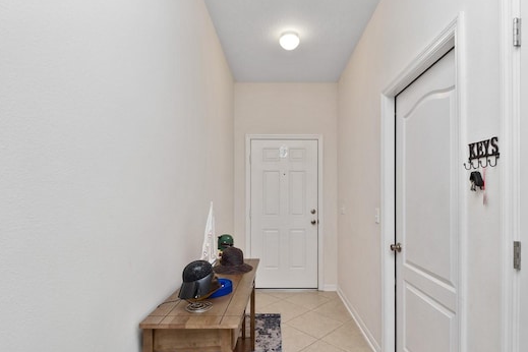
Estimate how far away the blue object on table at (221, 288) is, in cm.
144.3
